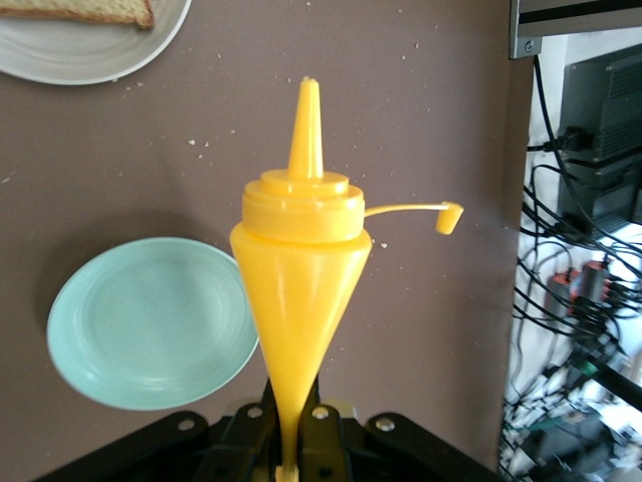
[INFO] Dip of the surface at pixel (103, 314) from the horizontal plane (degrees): 3
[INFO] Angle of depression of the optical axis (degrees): 59
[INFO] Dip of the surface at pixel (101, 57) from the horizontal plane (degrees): 37
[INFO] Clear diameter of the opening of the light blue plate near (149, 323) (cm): 18.1
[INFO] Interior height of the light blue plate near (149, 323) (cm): 2.2
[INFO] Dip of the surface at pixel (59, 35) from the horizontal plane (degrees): 2
